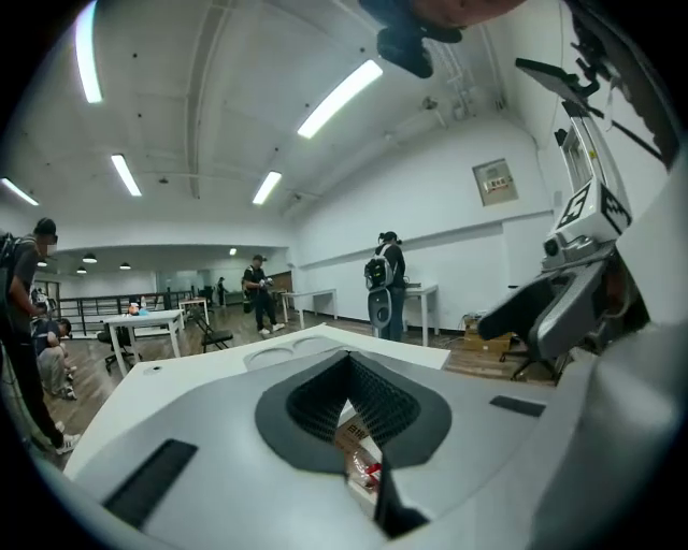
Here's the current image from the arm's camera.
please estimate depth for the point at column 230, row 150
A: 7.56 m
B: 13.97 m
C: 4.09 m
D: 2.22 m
D
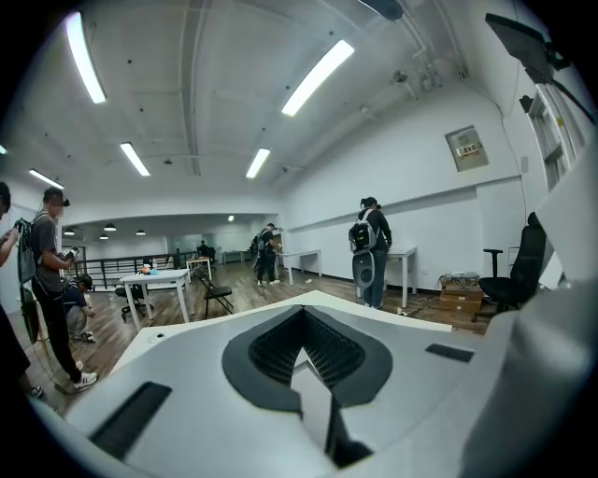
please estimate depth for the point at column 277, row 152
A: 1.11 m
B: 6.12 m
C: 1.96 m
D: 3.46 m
D
